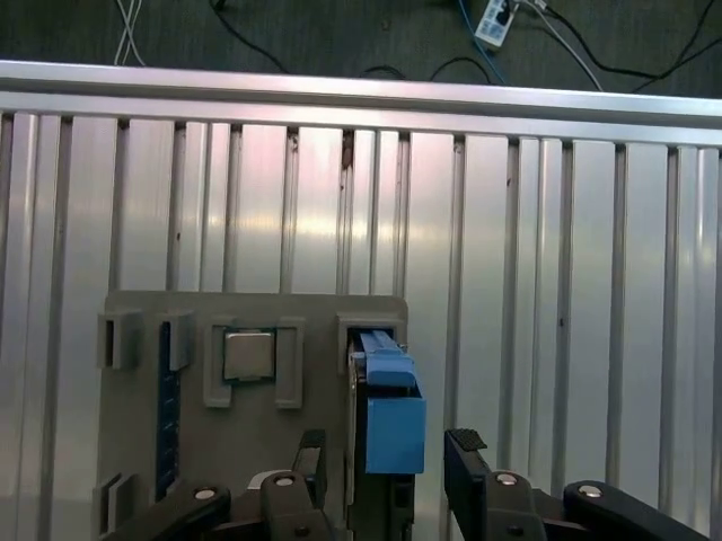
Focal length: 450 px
Measured side to side, is the small square chip larger than 2 inches?
(a) Yes
(b) No
(b)
Checking: how far is the small square chip from my camera right now?
(a) 12 inches
(b) 7 inches
(a)
how far away is the disk from the camera in this shot
(a) 6 inches
(b) 14 inches
(c) 9 inches
(a)
